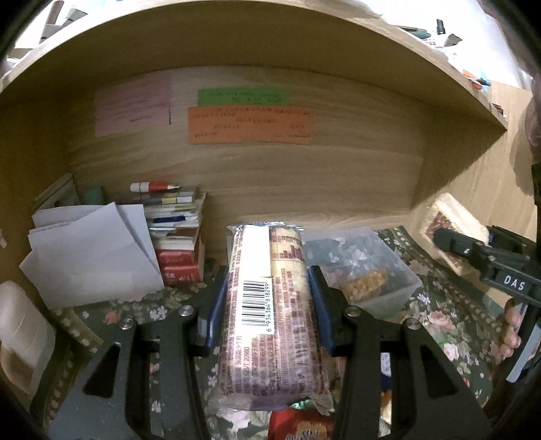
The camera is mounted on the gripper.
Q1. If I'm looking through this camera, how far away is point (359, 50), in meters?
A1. 0.161 m

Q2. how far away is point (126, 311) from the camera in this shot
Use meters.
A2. 0.198 m

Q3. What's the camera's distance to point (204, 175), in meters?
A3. 0.328 m

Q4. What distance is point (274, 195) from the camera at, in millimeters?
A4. 375 mm

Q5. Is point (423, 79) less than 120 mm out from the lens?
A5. No

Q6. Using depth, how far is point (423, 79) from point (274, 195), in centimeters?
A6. 32.3 cm

